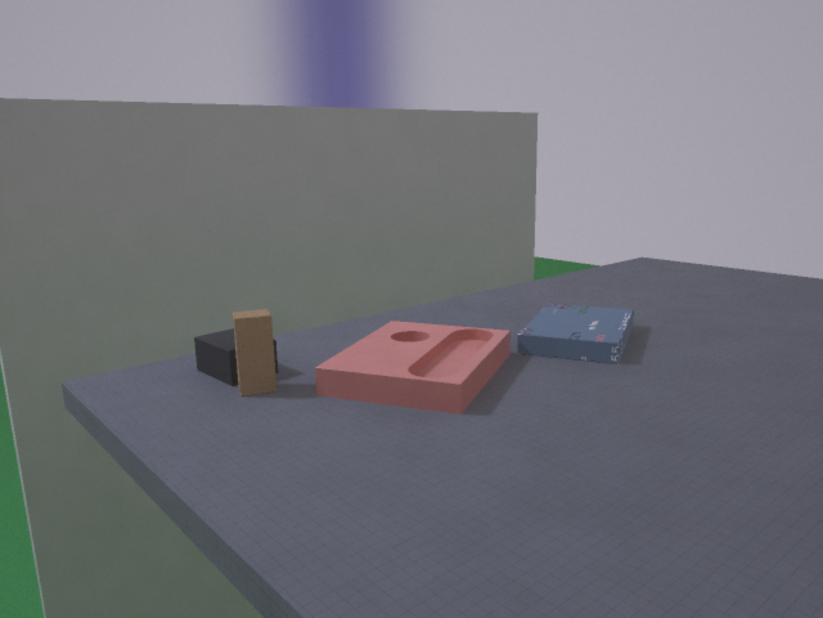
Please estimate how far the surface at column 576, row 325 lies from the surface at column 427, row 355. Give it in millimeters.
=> 200
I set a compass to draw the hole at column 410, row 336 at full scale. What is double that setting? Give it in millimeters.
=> 42
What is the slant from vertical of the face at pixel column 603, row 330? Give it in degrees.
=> 90
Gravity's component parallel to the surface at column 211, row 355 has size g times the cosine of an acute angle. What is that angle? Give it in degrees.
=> 0
